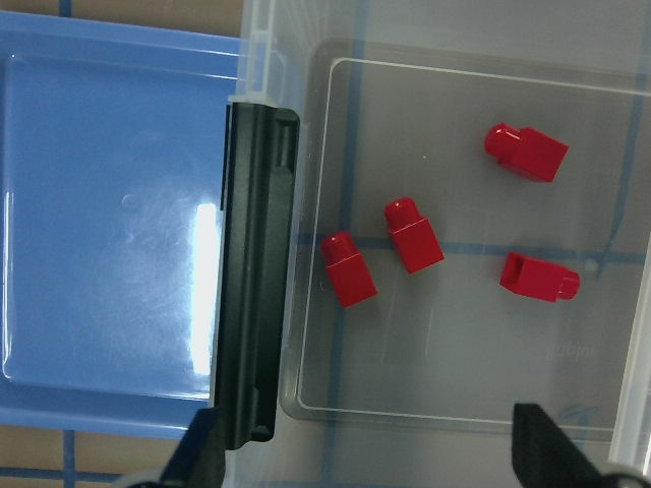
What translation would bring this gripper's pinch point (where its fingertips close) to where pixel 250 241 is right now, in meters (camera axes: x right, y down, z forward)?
(-0.051, -0.060, 0.077)

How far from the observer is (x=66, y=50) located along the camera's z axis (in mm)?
376

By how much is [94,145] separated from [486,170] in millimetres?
334

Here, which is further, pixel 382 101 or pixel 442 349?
pixel 442 349

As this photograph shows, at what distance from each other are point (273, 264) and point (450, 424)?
28.7cm

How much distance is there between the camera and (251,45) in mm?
229

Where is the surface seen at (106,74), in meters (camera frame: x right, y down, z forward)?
(-0.183, -0.141, 0.388)

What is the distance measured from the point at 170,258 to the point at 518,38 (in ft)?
1.143

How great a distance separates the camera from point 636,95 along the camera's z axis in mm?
398

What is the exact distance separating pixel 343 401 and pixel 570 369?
210mm

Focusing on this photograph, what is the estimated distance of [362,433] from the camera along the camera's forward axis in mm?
437

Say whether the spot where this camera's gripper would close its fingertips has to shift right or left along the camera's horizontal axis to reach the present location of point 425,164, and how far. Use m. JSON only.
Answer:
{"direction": "right", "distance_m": 0.071}

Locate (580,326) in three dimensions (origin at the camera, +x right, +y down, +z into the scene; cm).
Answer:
(22.9, 7.3, 42.7)

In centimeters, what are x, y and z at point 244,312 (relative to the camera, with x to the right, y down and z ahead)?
(-4.3, 3.4, 24.2)

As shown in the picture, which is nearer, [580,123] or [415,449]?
[580,123]

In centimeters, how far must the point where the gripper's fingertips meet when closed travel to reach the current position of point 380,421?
29.7

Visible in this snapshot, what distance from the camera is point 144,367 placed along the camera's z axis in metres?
0.426

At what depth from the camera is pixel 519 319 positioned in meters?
0.425

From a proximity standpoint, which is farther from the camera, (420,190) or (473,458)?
(473,458)

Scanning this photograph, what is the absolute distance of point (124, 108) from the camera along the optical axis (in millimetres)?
393

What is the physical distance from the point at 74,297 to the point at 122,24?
23.1 centimetres

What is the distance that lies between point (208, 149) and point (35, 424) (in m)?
0.280

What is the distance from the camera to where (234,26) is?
387 millimetres

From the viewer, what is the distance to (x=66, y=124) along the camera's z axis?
1.290ft

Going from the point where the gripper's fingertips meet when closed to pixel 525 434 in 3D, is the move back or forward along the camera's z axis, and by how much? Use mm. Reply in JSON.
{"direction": "back", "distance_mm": 26}
